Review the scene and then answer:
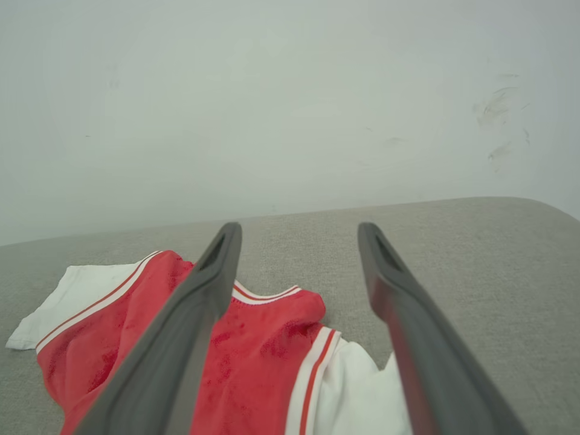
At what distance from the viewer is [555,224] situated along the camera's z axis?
36.5 centimetres

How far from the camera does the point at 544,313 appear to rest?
0.244m

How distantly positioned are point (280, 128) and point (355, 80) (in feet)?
0.561

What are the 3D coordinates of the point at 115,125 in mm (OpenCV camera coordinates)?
(-370, -196, 626)

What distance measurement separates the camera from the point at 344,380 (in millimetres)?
203

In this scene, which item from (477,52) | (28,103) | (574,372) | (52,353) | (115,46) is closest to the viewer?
(574,372)

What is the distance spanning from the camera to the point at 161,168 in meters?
0.660

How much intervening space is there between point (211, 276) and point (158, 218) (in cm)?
69.7

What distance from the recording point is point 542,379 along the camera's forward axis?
19.7 cm

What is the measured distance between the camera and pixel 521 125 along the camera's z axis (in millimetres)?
549

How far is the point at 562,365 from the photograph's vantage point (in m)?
0.202

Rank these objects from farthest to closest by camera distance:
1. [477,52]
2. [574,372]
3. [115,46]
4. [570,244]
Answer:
[115,46] → [477,52] → [570,244] → [574,372]

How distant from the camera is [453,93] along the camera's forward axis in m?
0.538

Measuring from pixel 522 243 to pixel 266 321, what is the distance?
0.309 m

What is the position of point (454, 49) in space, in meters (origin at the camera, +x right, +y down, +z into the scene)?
(0.294, -0.300, 0.507)

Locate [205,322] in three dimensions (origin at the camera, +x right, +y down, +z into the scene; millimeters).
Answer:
(-22, 27, 76)

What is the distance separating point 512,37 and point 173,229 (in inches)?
26.84

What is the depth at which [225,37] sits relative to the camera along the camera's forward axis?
536 millimetres

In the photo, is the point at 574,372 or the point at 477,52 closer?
the point at 574,372

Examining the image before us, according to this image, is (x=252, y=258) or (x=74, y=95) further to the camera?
(x=74, y=95)

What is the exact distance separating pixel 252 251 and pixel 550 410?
314 millimetres

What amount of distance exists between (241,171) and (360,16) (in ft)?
1.205

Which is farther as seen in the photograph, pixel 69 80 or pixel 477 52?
pixel 69 80
